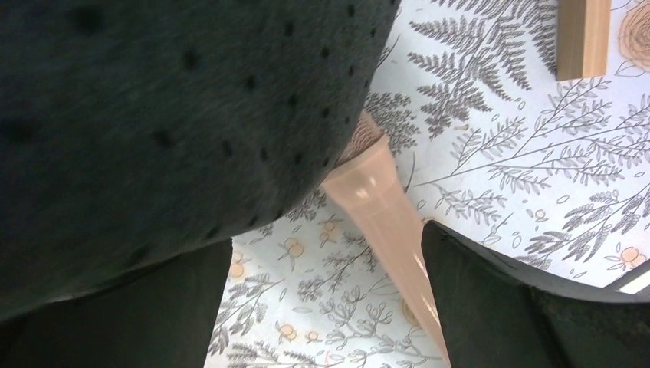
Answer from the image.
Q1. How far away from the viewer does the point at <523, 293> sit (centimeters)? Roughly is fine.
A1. That's 7 cm.

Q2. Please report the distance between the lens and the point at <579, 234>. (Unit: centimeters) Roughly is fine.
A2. It's about 22 cm away.

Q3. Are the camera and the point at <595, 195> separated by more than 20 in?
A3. no

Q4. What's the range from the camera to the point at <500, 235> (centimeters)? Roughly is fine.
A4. About 22 cm from the camera.

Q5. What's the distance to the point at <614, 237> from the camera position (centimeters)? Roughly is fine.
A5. About 22 cm from the camera.

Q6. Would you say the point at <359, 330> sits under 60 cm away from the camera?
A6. yes

